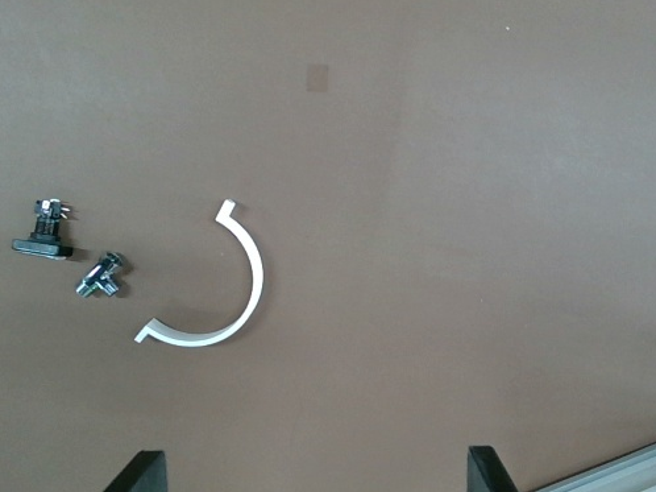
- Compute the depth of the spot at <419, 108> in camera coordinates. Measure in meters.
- The depth is 0.575 meters.
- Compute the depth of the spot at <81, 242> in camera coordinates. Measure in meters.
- The depth is 0.601 meters.
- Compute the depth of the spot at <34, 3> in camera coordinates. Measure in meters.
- The depth is 0.573 meters.
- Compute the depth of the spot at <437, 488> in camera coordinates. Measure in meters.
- The depth is 0.624 meters.
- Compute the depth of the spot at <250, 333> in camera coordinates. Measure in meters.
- The depth is 0.608 meters.
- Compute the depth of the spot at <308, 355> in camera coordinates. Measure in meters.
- The depth is 0.610 meters.
